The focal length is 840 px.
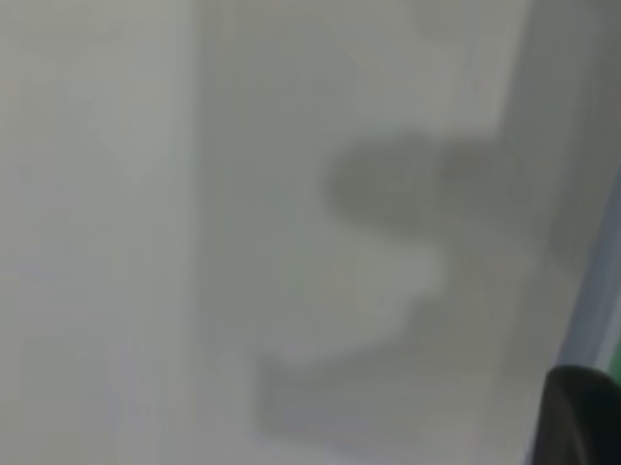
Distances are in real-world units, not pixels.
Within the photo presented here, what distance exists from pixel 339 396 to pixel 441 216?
66 millimetres

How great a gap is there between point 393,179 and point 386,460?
0.293 feet

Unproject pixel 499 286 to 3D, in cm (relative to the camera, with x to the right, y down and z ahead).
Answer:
(5.7, 1.6, 25.6)

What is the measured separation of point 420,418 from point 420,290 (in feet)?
0.133

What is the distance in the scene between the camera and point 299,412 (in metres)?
0.270

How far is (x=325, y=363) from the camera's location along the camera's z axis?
26.7 cm

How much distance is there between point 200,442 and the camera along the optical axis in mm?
277

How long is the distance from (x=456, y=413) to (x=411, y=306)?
0.036 metres

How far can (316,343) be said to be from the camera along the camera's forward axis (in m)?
0.266

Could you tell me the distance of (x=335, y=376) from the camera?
10.50 inches

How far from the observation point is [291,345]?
268mm

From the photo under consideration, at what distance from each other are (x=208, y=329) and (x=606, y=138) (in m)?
0.132

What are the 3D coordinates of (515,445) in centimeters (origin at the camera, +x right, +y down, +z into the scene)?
(6.3, 6.5, 26.0)

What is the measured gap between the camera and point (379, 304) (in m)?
0.263

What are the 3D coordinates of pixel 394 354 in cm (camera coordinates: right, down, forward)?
(2.6, 3.8, 26.3)

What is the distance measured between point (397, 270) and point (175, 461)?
0.321ft

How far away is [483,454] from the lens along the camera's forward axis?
263 millimetres

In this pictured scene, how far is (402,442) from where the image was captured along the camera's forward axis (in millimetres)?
266
